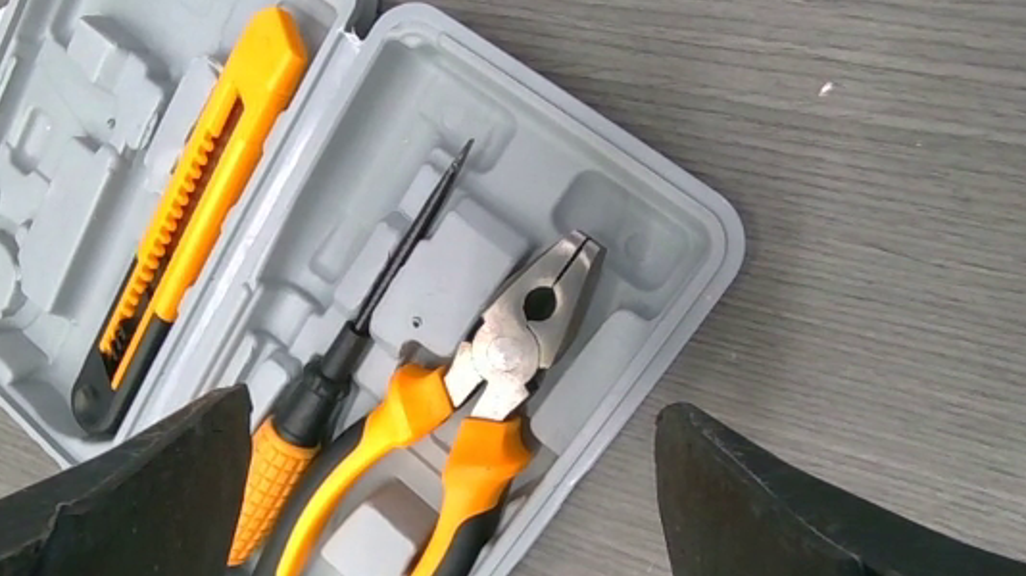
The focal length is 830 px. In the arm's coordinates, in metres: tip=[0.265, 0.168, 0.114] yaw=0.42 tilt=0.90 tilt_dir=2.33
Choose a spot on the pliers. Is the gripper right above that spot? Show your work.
Pliers: pixel (519, 336)
Where the gripper would land: (575, 369)
Gap right in the picture ≈ -0.014 m
Gap up in the picture ≈ 0.010 m
Picture right, in the arm's axes = (cos(yaw), sin(yaw)) = (cos(0.42), sin(0.42)) = (0.913, 0.408)
Picture up, in the arm's axes = (-sin(yaw), cos(yaw)) = (-0.408, 0.913)
Move = gap right · picture right + gap up · picture up = -0.014 · (0.913, 0.408) + 0.010 · (-0.408, 0.913) = (-0.017, 0.003) m
Goal = tip + move = (0.265, 0.168) + (-0.017, 0.003) = (0.248, 0.171) m
Distance to move = √((-0.017)² + 0.003²) = 0.017 m
Lined up (within 0.02 m)? 0.017 < 0.02, so yes
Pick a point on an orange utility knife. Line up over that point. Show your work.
Orange utility knife: pixel (254, 89)
Where the gripper would land: (575, 369)
Gap right in the picture ≈ -0.095 m
Gap up in the picture ≈ 0.081 m
Picture right, in the arm's axes = (cos(yaw), sin(yaw)) = (cos(0.42), sin(0.42)) = (0.913, 0.408)
Picture up, in the arm's axes = (-sin(yaw), cos(yaw)) = (-0.408, 0.913)
Move = gap right · picture right + gap up · picture up = -0.095 · (0.913, 0.408) + 0.081 · (-0.408, 0.913) = (-0.120, 0.035) m
Goal = tip + move = (0.265, 0.168) + (-0.120, 0.035) = (0.145, 0.203) m
Distance to move = √((-0.120)² + 0.035²) = 0.125 m
Already lined up (within 0.02 m)? 0.125 ≥ 0.02, so no
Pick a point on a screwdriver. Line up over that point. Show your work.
Screwdriver: pixel (294, 432)
Where the gripper would land: (575, 369)
Gap right in the picture ≈ -0.087 m
Gap up in the picture ≈ -0.023 m
Picture right, in the arm's axes = (cos(yaw), sin(yaw)) = (cos(0.42), sin(0.42)) = (0.913, 0.408)
Picture up, in the arm's axes = (-sin(yaw), cos(yaw)) = (-0.408, 0.913)
Move = gap right · picture right + gap up · picture up = -0.087 · (0.913, 0.408) + (-0.023) · (-0.408, 0.913) = (-0.070, -0.056) m
Goal = tip + move = (0.265, 0.168) + (-0.070, -0.056) = (0.195, 0.112) m
Distance to move = √((-0.070)² + (-0.056)²) = 0.090 m
Already lined up (within 0.02 m)? 0.090 ≥ 0.02, so no
